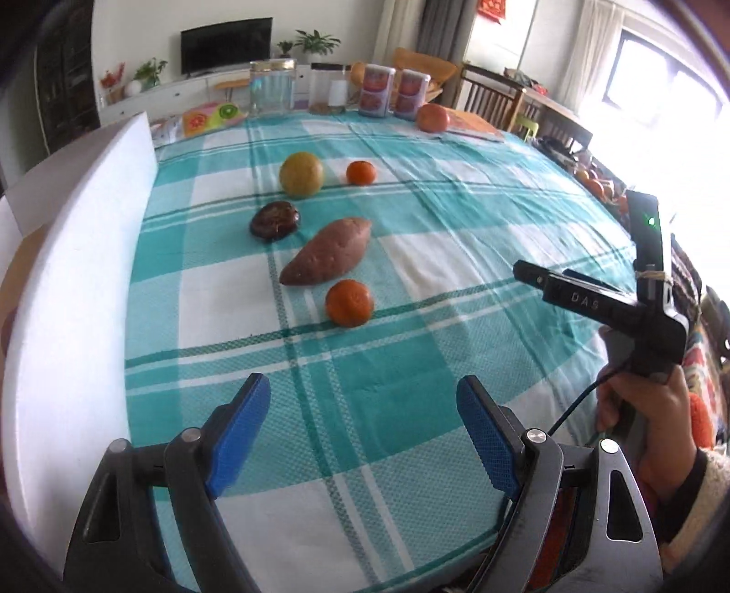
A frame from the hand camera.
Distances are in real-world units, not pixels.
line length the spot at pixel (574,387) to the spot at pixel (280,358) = 0.239 m
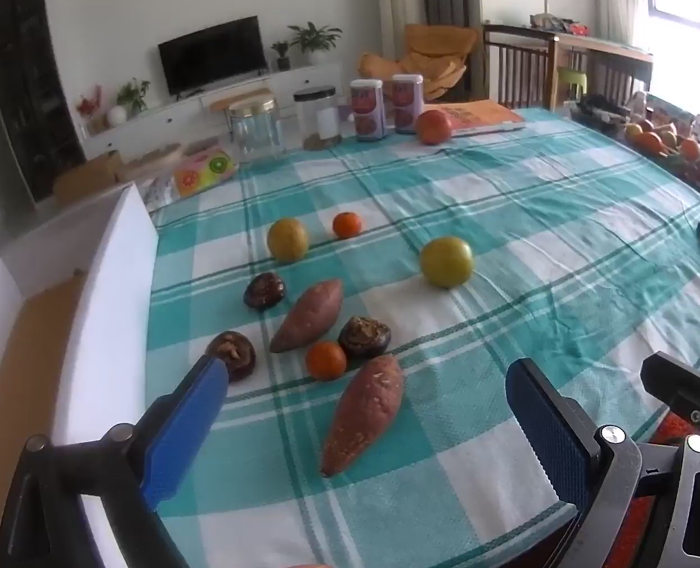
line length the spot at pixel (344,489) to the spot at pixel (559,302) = 0.257 m
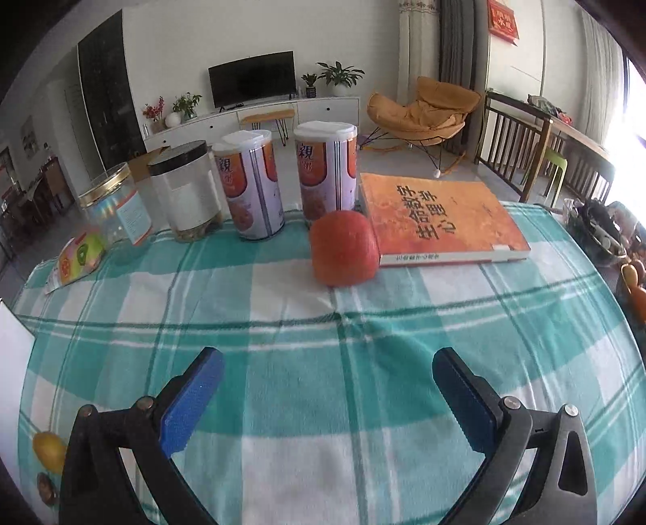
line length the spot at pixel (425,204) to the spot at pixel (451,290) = 0.117 m
